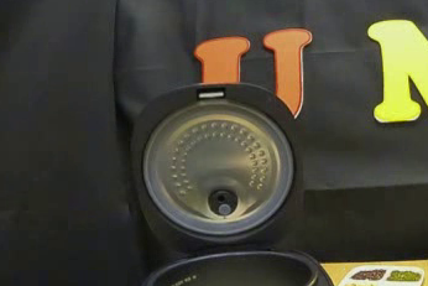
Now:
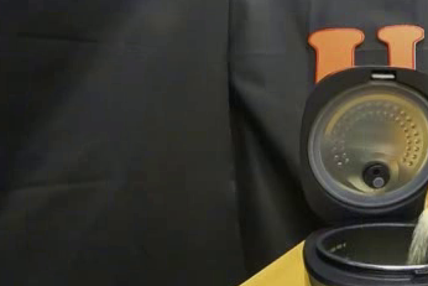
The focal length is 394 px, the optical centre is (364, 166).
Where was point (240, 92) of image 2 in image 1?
[126, 111]
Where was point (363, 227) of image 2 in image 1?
[208, 258]
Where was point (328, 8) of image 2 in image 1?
[214, 16]
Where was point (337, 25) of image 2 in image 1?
[222, 34]
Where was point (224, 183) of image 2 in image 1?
[120, 207]
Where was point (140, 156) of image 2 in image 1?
[32, 185]
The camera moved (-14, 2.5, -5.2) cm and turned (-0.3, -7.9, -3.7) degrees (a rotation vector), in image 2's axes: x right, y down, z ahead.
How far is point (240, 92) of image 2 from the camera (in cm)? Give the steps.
Match in image 1: (126, 111)
Lens distortion: too large to triangulate
Depth ~ 103.6 cm
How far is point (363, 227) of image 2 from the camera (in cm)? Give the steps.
Match in image 1: (208, 258)
Lens distortion: too large to triangulate
Depth ~ 56.3 cm
